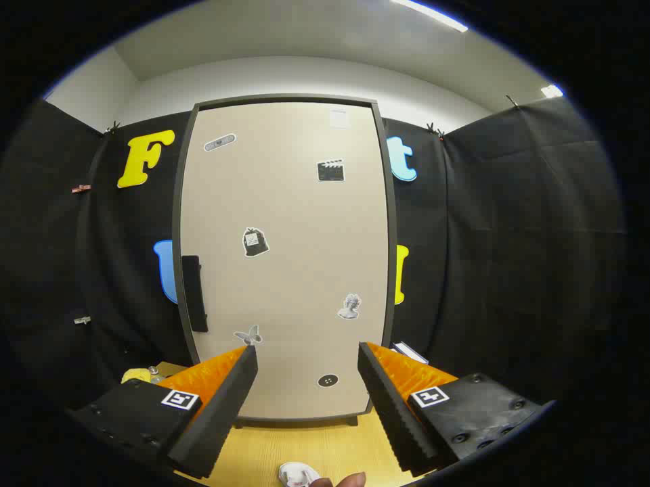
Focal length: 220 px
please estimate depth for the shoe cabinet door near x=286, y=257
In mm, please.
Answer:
Depth: 336 millimeters.
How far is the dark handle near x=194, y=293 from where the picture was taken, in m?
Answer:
Estimated at 0.301 meters.
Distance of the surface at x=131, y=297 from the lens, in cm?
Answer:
61.8 centimeters.
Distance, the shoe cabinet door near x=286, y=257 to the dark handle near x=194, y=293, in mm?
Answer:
Just about 164 millimeters.
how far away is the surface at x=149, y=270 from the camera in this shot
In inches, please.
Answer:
25.8 inches or so.
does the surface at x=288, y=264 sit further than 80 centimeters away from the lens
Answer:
nope
